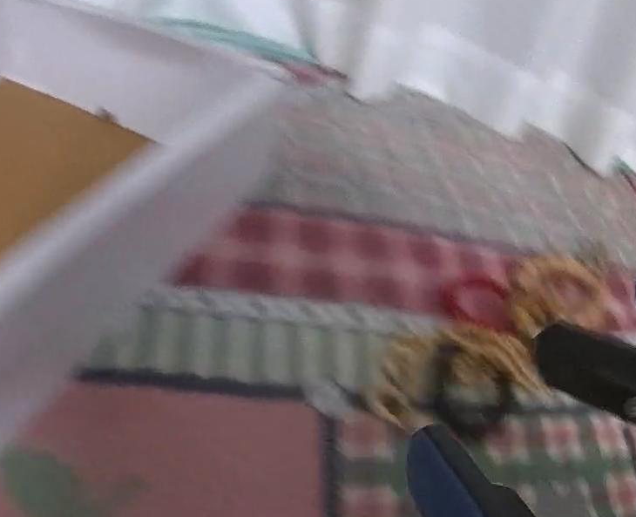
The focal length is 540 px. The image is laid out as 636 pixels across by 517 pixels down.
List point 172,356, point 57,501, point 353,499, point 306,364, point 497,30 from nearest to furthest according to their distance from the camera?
point 57,501, point 353,499, point 172,356, point 306,364, point 497,30

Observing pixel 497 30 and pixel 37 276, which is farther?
pixel 497 30

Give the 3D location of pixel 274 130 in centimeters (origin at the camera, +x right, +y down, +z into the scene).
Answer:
(-3.0, -9.5, 39.2)

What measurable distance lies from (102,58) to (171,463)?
0.34 metres

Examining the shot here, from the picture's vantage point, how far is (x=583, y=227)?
53.9cm

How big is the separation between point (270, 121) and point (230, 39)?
30.5cm

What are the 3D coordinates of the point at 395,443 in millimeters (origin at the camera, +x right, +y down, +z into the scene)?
(48, 105, 297)

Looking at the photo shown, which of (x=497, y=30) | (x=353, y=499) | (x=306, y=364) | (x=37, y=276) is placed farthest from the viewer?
(x=497, y=30)

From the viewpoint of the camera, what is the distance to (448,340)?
0.36 m

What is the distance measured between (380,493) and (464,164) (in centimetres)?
37.8

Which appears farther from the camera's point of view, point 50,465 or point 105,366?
point 105,366

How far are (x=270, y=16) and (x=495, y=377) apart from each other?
49.4 centimetres

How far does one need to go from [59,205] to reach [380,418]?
0.862ft

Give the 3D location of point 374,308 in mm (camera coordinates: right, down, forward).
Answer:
(39, 33, 367)

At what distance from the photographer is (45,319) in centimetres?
21.4

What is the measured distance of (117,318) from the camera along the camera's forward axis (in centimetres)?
28.9

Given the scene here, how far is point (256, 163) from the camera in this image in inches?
15.37

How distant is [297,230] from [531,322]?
0.646ft

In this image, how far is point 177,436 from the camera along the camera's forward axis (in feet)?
0.86

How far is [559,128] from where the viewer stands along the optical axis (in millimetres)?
681

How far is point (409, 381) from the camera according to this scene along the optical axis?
33.1 cm

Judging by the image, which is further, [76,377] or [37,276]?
[76,377]

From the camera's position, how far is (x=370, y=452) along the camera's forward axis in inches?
11.33
